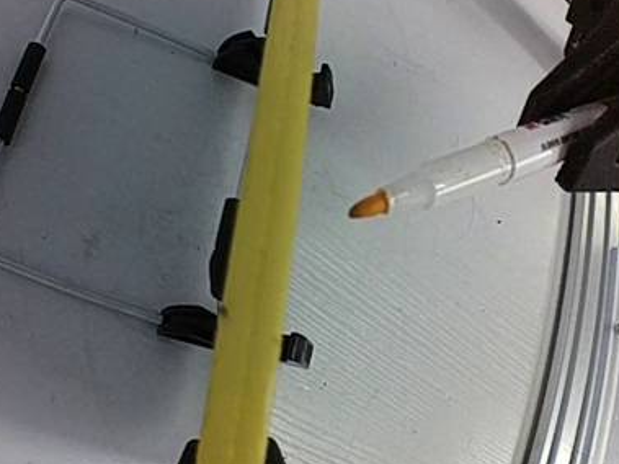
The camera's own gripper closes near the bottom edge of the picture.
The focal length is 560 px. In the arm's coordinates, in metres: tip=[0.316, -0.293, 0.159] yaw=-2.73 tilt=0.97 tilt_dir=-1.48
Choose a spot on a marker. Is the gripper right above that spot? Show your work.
Marker: at (534, 147)
Going straight down, the gripper lands at: (89, 432)
Gap right in the picture ≈ 0.049 m
Gap up in the picture ≈ 0.056 m
Picture right, in the arm's axes = (cos(yaw), sin(yaw)) = (cos(-2.73), sin(-2.73)) = (-0.916, -0.400)
Picture up, in the arm's axes = (-sin(yaw), cos(yaw)) = (0.400, -0.916)
Move = gap right * picture right + gap up * picture up = 0.049 * (-0.916, -0.400) + 0.056 * (0.400, -0.916) = (-0.022, -0.071) m
New position = tip + move = (0.316, -0.293) + (-0.022, -0.071) = (0.294, -0.364) m
Distance to move = sqrt((-0.022)^2 + (-0.071)^2) = 0.074 m
Lined up (within 0.02 m)? 0.074 >= 0.02, so no
